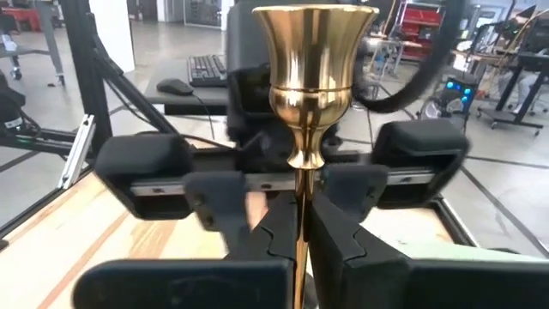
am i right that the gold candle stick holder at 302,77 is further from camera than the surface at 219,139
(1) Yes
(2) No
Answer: 2
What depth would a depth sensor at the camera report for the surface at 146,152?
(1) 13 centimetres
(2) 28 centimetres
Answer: 1
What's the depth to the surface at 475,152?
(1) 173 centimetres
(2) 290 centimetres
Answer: 2
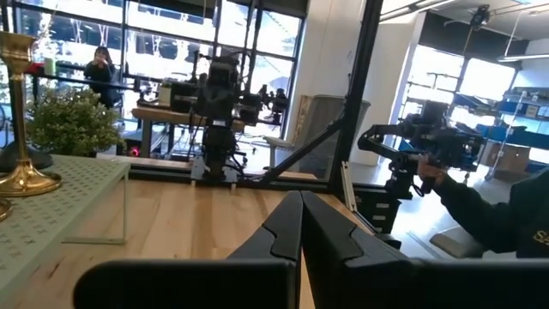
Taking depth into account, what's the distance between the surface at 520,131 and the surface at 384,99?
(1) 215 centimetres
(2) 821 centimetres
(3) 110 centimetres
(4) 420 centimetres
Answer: 1
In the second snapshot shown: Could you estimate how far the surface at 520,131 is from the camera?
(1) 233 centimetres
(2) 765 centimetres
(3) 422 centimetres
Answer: 3
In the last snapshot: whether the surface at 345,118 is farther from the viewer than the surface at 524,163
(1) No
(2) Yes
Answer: 1
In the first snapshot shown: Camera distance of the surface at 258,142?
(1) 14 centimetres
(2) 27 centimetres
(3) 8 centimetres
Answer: 1
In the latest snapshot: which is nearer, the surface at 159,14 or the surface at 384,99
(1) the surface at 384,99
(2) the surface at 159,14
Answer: 2
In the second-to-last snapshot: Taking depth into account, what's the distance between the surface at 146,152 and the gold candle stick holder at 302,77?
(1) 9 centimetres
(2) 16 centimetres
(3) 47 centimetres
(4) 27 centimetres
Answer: 1
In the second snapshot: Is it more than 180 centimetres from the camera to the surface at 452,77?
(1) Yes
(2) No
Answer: 1
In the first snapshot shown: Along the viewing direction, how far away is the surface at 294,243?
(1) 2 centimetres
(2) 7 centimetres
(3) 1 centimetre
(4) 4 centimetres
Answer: 2
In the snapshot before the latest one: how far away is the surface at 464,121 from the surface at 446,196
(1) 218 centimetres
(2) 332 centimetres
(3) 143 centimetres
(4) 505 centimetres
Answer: 3
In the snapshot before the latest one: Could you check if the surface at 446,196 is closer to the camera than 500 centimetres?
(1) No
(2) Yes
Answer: 2
